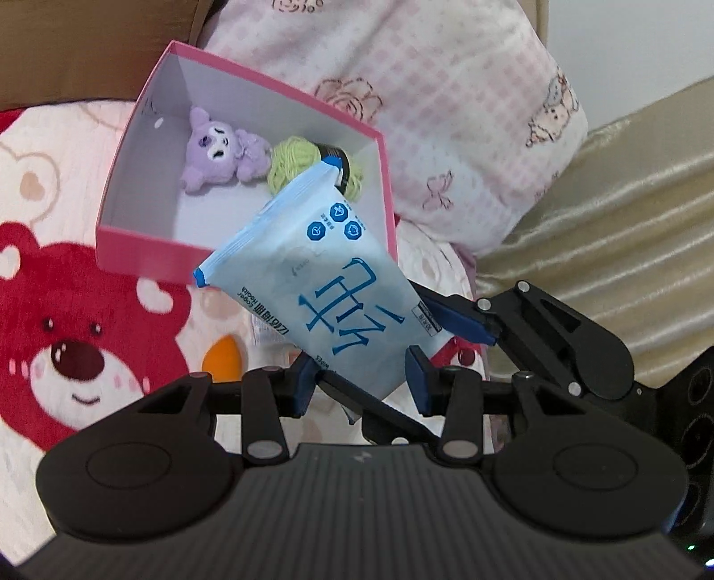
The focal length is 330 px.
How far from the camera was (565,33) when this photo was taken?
440mm

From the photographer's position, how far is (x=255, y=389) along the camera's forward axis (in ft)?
0.278

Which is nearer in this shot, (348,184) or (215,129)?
(215,129)

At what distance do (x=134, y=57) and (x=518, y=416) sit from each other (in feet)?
1.356

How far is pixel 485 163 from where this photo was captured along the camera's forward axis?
49.7cm

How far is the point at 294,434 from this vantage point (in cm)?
33.2

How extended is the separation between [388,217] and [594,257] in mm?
712

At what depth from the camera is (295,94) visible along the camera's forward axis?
32.3cm

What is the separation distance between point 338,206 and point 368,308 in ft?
0.147

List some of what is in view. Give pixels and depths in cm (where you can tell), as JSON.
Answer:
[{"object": "bear-print blanket", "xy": [66, 312]}, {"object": "purple plush", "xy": [213, 151], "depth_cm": 31.3}, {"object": "pink pillow", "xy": [446, 111], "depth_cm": 41.5}, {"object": "pink box", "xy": [138, 258], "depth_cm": 21.8}]

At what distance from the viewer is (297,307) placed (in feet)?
0.424

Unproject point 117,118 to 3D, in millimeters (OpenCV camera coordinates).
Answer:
(-272, -176, 267)

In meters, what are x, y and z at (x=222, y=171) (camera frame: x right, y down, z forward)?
(-0.147, -0.111, 0.322)

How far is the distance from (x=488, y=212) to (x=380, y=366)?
50.1cm

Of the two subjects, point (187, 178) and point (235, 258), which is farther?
point (187, 178)

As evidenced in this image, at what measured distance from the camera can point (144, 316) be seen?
265mm

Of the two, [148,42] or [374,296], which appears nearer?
[374,296]

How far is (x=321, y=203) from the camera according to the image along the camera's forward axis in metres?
0.125
